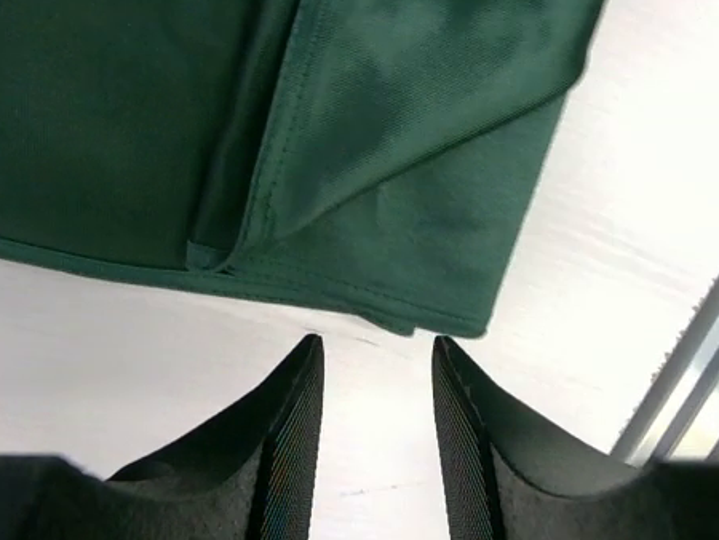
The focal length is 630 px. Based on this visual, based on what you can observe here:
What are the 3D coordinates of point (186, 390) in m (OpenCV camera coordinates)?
(-0.058, 0.040, 0.211)

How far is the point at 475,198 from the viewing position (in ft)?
0.619

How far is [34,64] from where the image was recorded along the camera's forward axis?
0.539 ft

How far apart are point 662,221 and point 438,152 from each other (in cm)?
9.7

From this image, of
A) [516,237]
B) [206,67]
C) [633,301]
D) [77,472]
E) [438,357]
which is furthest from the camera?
[633,301]

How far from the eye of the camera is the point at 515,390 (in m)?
0.236

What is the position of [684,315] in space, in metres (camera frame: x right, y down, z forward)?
(0.127, 0.018, 0.238)

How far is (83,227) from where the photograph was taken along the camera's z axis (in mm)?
181

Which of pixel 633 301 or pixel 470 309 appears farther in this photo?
pixel 633 301

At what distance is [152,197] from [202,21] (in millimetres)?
50

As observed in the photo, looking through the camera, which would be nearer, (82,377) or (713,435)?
(82,377)

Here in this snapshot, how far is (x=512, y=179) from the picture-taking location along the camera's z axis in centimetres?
18.8

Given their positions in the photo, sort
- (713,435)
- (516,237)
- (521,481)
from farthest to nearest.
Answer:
(713,435)
(516,237)
(521,481)

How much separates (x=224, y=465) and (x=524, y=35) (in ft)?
0.460

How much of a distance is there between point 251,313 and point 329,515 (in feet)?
0.305

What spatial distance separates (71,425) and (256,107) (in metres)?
0.123

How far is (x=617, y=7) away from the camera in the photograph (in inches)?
7.35

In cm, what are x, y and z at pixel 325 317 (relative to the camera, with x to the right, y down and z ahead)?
(-1.1, 1.6, 21.1)

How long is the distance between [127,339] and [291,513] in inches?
4.89

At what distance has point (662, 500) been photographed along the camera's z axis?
0.035m

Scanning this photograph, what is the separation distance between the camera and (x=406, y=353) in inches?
8.71

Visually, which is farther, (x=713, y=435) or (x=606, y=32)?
(x=713, y=435)

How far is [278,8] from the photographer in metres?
0.161
